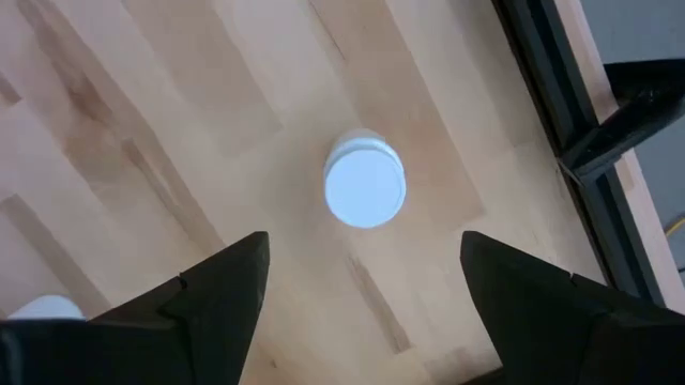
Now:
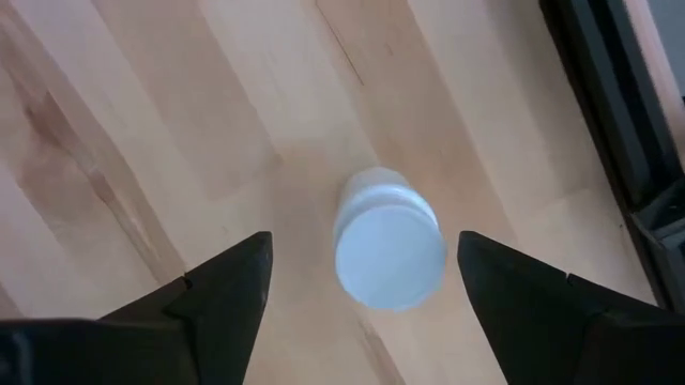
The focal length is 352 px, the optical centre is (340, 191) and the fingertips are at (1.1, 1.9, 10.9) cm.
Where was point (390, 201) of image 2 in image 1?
[366, 148]
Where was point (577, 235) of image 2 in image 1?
[523, 180]
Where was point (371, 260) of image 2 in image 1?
[353, 190]
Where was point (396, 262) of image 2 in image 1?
[371, 191]
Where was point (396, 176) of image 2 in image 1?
[374, 134]
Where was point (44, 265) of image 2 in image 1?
[88, 220]
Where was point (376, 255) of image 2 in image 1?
[356, 186]
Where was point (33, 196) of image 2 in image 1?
[76, 163]
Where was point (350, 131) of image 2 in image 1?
[337, 99]
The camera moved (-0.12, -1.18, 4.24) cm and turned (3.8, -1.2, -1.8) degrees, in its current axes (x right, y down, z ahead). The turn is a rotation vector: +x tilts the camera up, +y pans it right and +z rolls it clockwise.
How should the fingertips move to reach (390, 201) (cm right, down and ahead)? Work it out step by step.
Same point in image 1: (366, 148)
Lens distortion: small
Without the rotation = (366, 148) rotated by (-3.8, 1.2, 1.8) degrees = (374, 172)
Shift in y = 172 - 201 = -29 px
Pixels from centre = 172 - 191 = -19 px
Depth = (focal length × move down - pixels from centre × move ahead) / shift = (352 × (-1.18) - (-19) × 4.24) / (-29) = (-415.36 - (-80.56)) / (-29) = -334.8 / (-29) = 11.5 cm
Right of the camera = (x - centre x) × depth / focal length = (390 - 340) × 11.5 / 352 = 1.6 cm
Down from the camera = (y - centre y) × depth / focal length = (201 - 191) × 11.5 / 352 = 0.3 cm
From the fingertips = (right, down, depth) - fingertips = (1.6, 0.3, 11.5) - (1.1, 1.9, 10.9) = (0.5, -1.6, 0.6) cm
If I closed now, would that point be between the fingertips? maybe
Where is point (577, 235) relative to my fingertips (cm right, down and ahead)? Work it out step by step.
Same point in image 1: (523, 180)
Lens distortion: small
Without the rotation = (523, 180) rotated by (-3.8, 1.2, 1.8) degrees = (532, 209)
Shift in x = 532 - 577 = -45 px
Pixels from centre = 532 - 340 = 192 px
Depth = (focal length × move right - pixels from centre × move ahead) / shift = (352 × (-0.12) - 192 × 4.24) / (-45) = (-42.24 - 814.08) / (-45) = -856.32 / (-45) = 19.0 cm
Right of the camera ≈ 13.0 cm
Down from the camera ≈ 2.4 cm
From the fingertips = (right, down, depth) - fingertips = (13.0, 2.4, 19.0) - (1.1, 1.9, 10.9) = (11.9, 0.5, 8.1) cm
If I closed now, would that point be between the fingertips? no
